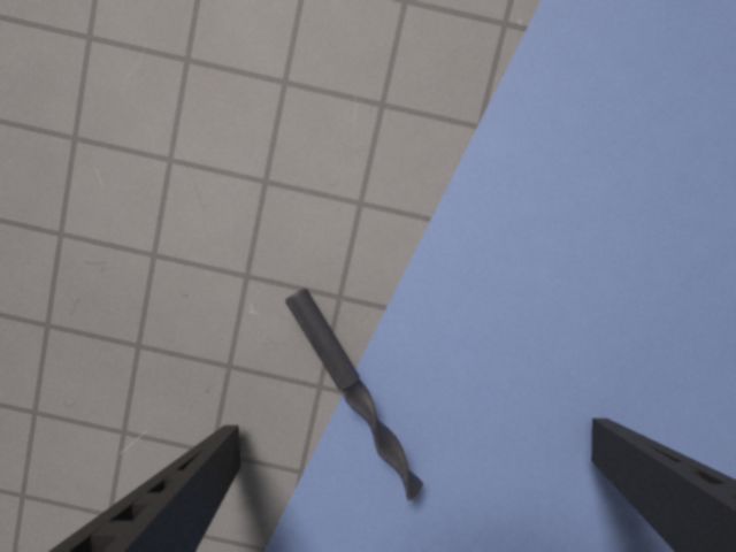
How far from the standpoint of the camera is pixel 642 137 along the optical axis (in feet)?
0.298

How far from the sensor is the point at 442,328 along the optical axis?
9.6cm

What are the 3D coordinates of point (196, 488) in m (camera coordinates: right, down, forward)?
(-0.035, 0.043, 0.073)

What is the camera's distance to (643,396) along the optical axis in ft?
0.318

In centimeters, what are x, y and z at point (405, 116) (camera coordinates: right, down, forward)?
(0.9, -4.0, 9.2)

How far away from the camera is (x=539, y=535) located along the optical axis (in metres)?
0.101

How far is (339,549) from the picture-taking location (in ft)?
0.335

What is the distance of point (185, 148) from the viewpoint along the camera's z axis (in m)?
0.093

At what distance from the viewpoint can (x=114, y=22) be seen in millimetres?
91

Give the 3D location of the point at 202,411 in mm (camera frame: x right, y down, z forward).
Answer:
(-45, 37, 100)

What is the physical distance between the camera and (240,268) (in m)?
0.096

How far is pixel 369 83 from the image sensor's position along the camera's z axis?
9.1cm
